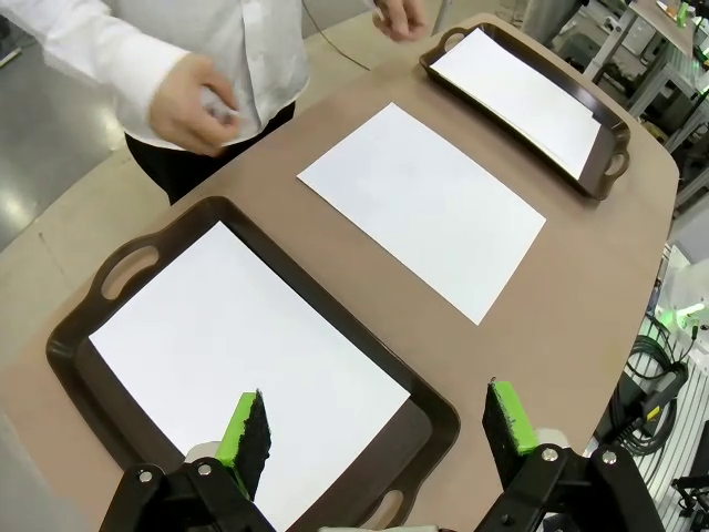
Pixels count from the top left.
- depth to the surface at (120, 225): 130.6 centimetres
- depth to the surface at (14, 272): 115.5 centimetres
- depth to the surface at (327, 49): 184.5 centimetres
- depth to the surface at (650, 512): 6.1 centimetres
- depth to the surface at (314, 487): 36.3 centimetres
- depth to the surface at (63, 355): 35.8 centimetres
